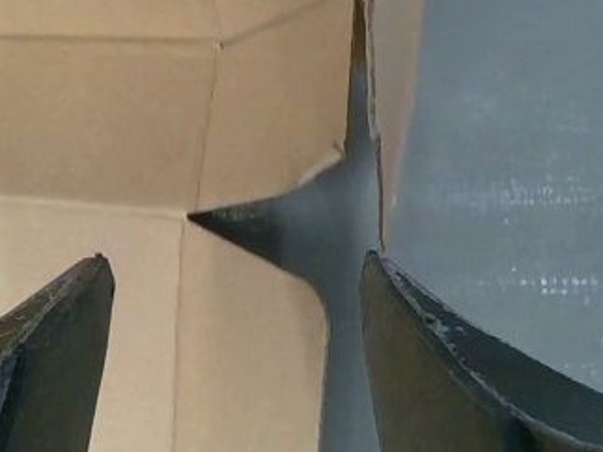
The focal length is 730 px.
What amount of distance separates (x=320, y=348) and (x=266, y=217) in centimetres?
4.5

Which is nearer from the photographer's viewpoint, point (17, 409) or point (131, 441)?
point (17, 409)

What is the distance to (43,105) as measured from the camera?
24.2 centimetres

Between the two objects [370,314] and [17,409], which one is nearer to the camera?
[17,409]

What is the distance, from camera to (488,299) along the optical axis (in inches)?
9.12

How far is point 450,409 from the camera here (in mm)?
90

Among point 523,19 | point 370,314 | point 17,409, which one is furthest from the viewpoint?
point 523,19

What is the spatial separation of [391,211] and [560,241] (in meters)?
0.052

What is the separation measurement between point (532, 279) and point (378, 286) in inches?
4.35

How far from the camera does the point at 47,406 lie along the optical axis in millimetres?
102

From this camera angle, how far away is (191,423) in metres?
0.241

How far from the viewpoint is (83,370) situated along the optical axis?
0.403ft

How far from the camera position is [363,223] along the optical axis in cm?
23.5

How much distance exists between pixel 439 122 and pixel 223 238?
7.8 centimetres

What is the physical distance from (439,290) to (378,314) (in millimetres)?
103

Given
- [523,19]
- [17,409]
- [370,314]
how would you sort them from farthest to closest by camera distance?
[523,19] > [370,314] > [17,409]

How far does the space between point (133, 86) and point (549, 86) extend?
13.3 centimetres

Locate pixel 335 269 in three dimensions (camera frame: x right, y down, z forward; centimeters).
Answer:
(1.0, 1.4, 23.6)

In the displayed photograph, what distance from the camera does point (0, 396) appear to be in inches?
3.25

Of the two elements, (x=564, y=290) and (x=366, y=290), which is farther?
(x=564, y=290)

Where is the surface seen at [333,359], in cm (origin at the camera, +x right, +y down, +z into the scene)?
(1.0, 4.2, 23.7)

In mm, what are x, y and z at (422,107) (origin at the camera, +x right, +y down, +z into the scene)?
(38, -38, 232)

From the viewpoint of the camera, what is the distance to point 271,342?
0.236 meters
